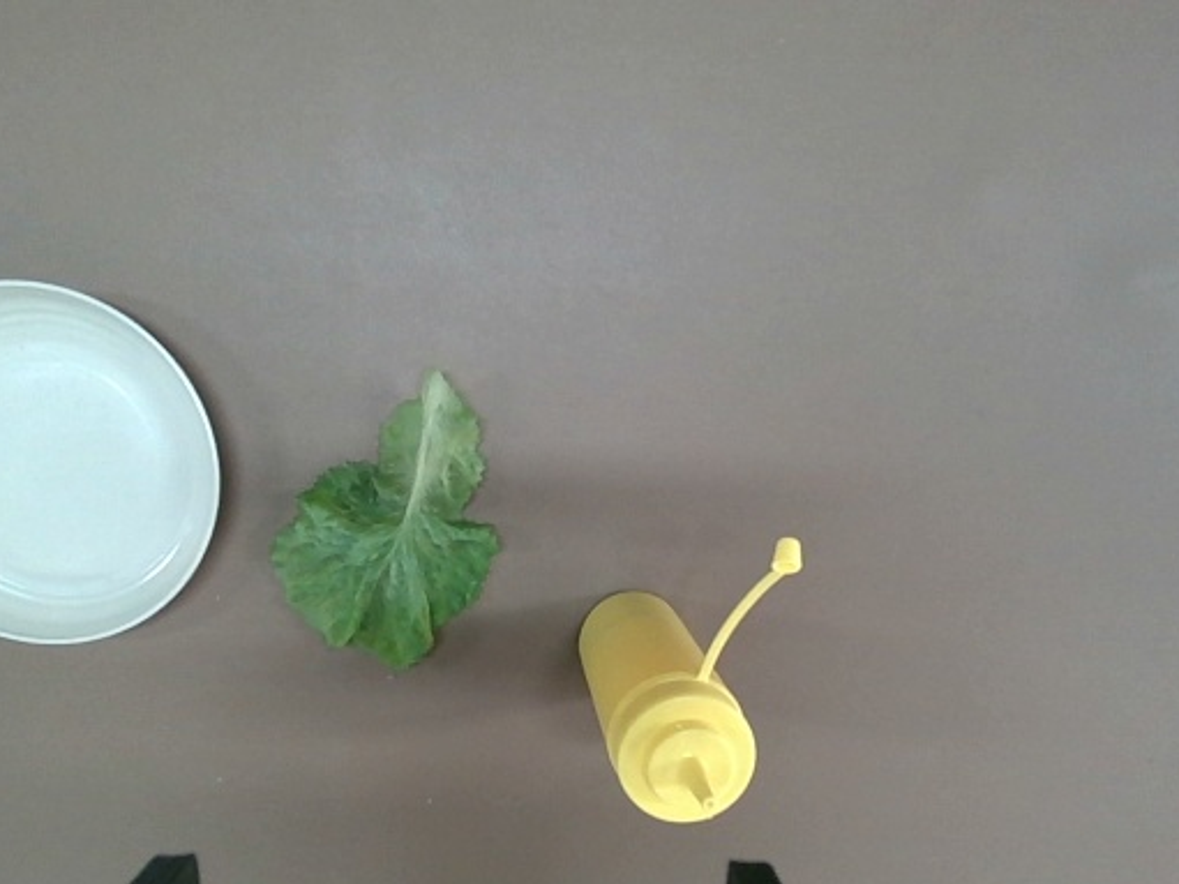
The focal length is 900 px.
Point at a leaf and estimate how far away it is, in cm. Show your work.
Position in the image: (379, 559)
Edges: (309, 624), (484, 462)
Apparent span = sqrt((484 - 309)**2 + (624 - 462)**2) = 238 px
Actual span ~ 14.0 cm
Depth = focal length * actual span / apparent span = 900 * 14.0 / 238 = 52.9 cm
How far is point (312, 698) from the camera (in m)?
0.55
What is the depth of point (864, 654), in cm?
55.9
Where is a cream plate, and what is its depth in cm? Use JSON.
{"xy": [31, 455], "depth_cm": 50.0}
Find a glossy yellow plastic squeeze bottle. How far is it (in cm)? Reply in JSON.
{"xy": [681, 744], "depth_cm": 38.1}
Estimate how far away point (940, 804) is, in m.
0.59
